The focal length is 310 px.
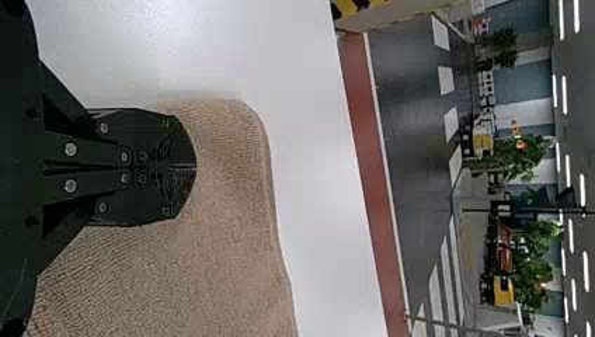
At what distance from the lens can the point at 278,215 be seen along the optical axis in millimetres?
317

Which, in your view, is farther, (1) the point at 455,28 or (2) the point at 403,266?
(1) the point at 455,28

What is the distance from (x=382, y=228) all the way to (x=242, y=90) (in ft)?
9.212

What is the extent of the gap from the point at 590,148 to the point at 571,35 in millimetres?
3220

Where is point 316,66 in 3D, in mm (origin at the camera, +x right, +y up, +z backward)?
(24, 130, -392)

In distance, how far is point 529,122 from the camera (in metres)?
11.941

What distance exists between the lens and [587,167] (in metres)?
7.811

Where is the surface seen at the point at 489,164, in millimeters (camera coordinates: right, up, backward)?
(4763, 57, -7511)

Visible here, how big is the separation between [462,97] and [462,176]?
2.692m

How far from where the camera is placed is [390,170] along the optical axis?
3.146m

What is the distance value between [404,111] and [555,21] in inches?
405.43

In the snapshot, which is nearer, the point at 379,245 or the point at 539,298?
the point at 379,245

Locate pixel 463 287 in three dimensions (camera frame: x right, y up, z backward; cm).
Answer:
(340.8, -246.1, -618.5)

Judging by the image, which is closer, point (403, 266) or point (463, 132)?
point (403, 266)

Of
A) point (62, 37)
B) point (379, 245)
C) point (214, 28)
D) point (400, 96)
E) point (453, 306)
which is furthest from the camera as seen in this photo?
point (453, 306)

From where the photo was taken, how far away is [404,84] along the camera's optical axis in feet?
12.514

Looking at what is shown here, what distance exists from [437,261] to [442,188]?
1382mm

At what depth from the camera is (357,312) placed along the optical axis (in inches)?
17.15

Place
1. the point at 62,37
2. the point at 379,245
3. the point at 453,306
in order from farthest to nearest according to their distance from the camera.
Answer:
the point at 453,306
the point at 379,245
the point at 62,37

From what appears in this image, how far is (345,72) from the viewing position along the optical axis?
244.2cm

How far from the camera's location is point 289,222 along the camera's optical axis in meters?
0.331

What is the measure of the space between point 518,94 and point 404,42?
11078 mm

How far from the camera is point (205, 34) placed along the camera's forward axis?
0.833 ft
